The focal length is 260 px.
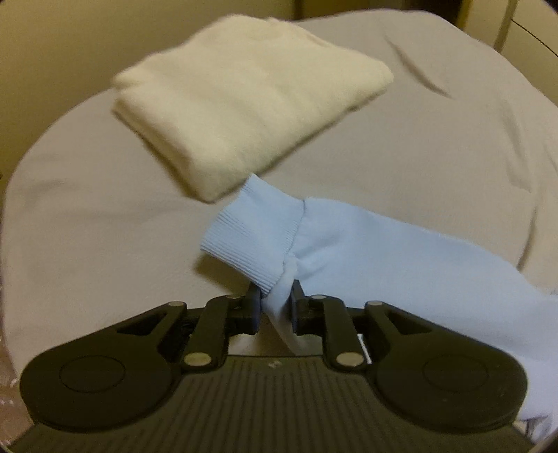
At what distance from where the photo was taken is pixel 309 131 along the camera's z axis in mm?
226

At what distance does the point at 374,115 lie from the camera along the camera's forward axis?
0.264 m

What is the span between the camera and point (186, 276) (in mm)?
169

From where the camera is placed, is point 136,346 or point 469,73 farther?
point 469,73

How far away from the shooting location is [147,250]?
17.3cm

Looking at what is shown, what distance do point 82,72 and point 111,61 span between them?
12.5 cm

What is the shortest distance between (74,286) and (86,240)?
39 mm

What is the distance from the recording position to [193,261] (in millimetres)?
174

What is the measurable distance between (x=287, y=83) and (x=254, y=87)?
0.104 feet

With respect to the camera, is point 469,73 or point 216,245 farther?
point 469,73

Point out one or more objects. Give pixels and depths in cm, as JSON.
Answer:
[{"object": "folded cream garment", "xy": [244, 101], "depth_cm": 20.1}, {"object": "light blue sweatshirt", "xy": [384, 258], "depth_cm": 17.3}, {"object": "pale grey sheet", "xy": [436, 146], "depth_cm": 24.6}]

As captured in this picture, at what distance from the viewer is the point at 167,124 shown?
0.188 metres

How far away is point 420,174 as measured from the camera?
0.752 feet

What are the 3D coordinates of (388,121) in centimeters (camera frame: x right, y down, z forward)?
(12.4, -12.4, 26.0)

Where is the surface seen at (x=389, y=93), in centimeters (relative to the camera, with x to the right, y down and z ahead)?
(14.2, -17.7, 28.3)

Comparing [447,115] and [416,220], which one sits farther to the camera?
[447,115]

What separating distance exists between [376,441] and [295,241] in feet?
0.434

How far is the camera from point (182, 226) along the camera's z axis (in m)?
0.184
